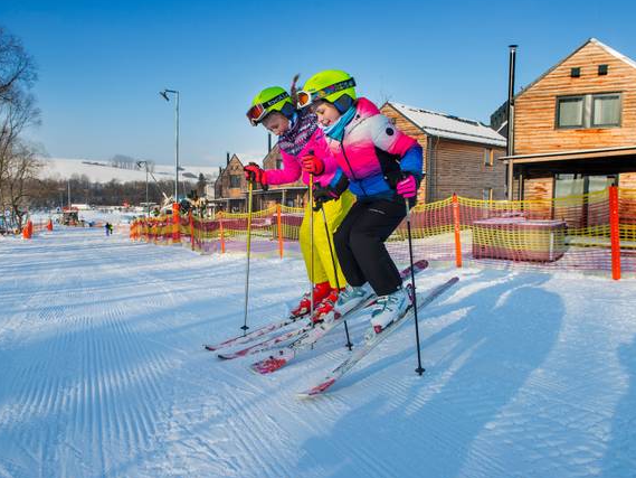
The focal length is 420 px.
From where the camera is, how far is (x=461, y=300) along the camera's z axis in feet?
17.8

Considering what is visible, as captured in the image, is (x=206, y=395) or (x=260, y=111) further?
(x=260, y=111)

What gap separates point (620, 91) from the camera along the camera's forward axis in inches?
610

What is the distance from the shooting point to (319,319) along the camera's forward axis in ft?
12.5

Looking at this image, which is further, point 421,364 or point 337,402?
point 421,364

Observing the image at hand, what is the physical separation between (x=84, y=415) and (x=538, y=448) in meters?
2.43

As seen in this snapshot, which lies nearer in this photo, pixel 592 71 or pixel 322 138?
pixel 322 138

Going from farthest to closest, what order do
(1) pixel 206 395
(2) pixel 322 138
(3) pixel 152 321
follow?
(3) pixel 152 321
(2) pixel 322 138
(1) pixel 206 395

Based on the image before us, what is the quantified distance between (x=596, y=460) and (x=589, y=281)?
5.57m

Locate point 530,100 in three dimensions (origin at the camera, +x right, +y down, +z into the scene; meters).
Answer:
(8.78, -5.73, 16.97)

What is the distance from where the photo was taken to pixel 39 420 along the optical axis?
240 centimetres

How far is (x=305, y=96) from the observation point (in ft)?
11.2

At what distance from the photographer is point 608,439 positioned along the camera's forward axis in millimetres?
1981

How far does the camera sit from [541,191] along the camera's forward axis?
17.7 metres

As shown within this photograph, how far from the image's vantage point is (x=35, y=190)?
58.5m

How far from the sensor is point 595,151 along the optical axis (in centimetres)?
1510

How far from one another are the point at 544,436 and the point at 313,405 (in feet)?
4.06

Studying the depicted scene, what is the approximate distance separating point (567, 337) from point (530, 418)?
180cm

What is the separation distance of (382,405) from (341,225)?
1533 millimetres

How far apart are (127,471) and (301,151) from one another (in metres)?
3.08

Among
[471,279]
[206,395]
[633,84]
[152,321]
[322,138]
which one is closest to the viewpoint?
[206,395]

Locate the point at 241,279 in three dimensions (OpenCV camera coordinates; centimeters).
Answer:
(-144, 77, 804)

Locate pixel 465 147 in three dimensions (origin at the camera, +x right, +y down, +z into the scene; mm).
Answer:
(9457, -5869, 26450)
